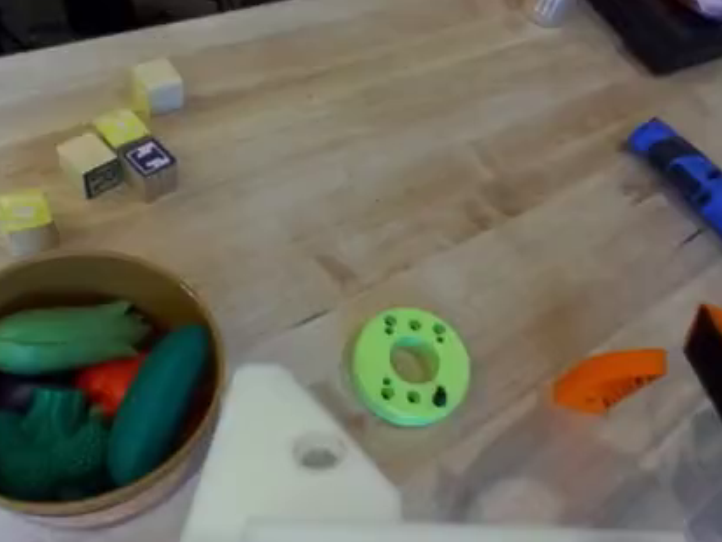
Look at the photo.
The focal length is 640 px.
the lime-green disc real width: 3.5 inches
